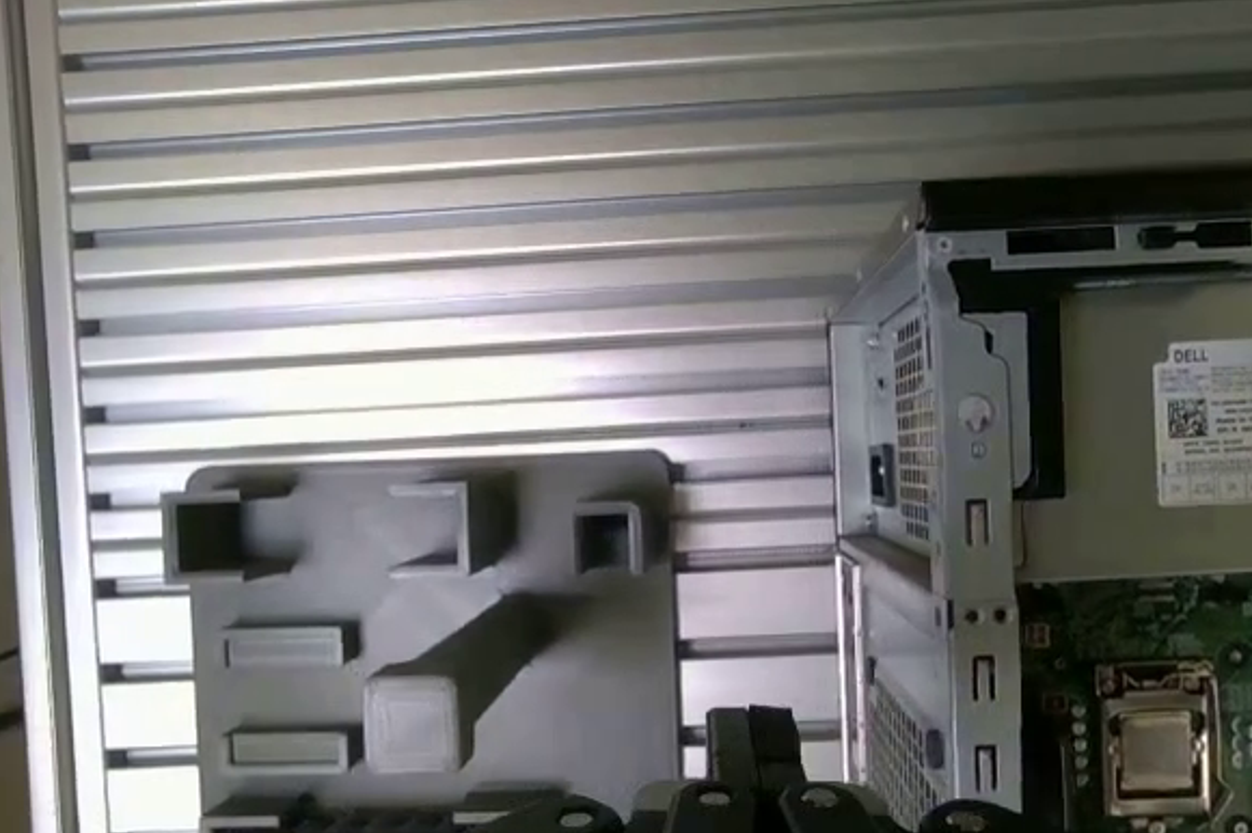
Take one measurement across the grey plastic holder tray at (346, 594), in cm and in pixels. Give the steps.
True span: about 21.5 cm
Edge pixels: (197, 695), (676, 674)
Apparent span = sqrt((676 - 197)^2 + (695 - 674)^2) = 479 px
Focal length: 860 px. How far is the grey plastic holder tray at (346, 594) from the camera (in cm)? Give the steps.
Depth = focal length * true span / apparent span = 860 * 21.5 / 479 = 38.6 cm
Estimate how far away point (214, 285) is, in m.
0.383
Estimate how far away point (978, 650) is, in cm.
20.7
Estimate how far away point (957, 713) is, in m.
0.207
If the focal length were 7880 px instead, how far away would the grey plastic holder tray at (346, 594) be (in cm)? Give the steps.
Depth = focal length * true span / apparent span = 7880 * 21.5 / 479 = 353.7 cm
